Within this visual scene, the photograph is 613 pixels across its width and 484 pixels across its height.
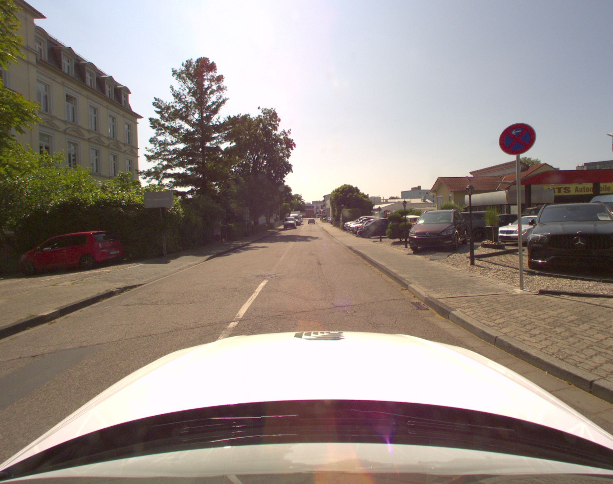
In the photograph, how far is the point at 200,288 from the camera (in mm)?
7052

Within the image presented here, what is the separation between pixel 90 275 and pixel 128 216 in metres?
5.28

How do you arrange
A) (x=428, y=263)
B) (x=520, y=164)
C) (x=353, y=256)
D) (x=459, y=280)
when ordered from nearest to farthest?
(x=459, y=280), (x=428, y=263), (x=353, y=256), (x=520, y=164)

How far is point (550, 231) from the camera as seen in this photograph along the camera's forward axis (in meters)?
6.96

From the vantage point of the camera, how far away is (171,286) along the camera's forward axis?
7.46 meters

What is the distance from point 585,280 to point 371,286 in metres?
4.19

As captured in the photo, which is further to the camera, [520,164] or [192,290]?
[520,164]

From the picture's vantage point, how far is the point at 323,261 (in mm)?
11193

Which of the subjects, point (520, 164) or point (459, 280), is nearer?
point (459, 280)

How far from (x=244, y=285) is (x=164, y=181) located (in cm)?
2230

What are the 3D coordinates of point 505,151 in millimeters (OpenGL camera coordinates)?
(3765, 1695, -5453)

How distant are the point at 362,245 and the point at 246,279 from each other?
10.6m

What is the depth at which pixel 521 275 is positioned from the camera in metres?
6.78

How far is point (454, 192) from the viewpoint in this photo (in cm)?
4003

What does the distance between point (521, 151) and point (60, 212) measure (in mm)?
17174

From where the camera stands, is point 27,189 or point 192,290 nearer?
point 192,290

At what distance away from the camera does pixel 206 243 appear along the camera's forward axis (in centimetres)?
2094

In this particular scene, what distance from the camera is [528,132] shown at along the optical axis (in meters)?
5.36

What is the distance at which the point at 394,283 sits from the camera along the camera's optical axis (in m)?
7.38

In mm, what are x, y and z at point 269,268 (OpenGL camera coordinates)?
(-1187, -816, -9813)

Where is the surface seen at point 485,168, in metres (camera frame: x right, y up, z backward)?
(29.18, 11.80, -47.32)

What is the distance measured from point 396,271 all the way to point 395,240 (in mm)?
10771

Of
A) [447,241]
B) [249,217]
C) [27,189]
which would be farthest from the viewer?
[249,217]
